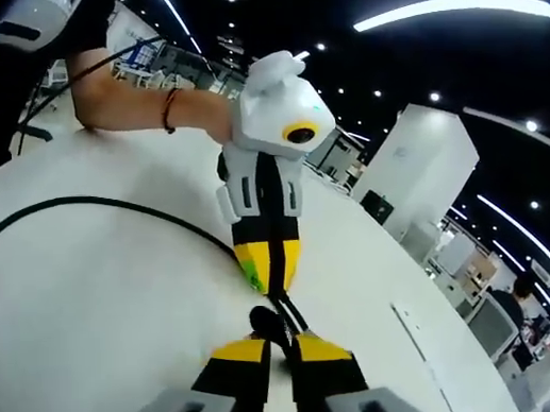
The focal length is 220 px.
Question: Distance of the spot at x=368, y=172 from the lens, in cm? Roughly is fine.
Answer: about 312 cm

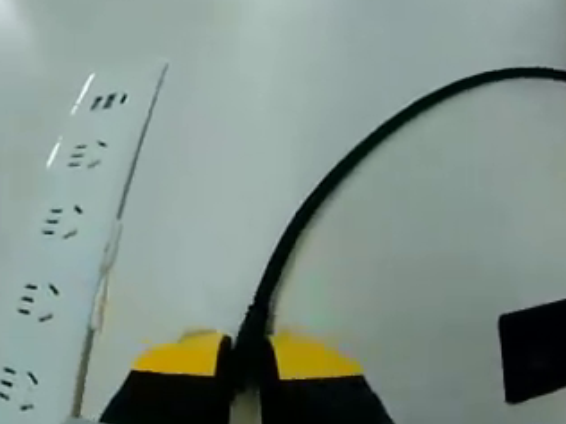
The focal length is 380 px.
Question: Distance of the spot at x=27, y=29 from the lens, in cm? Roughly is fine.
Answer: about 29 cm

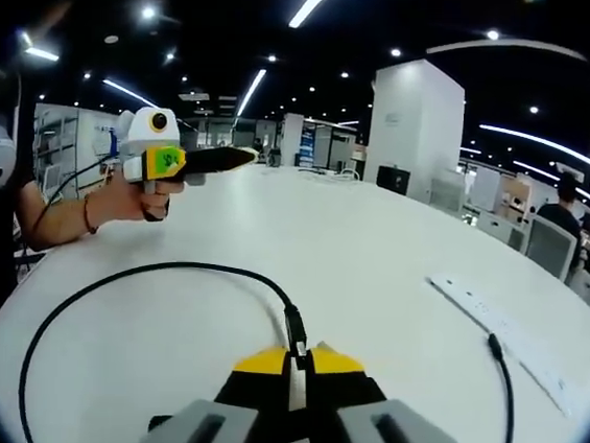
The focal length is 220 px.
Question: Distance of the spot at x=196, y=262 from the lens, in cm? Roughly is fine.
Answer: about 23 cm

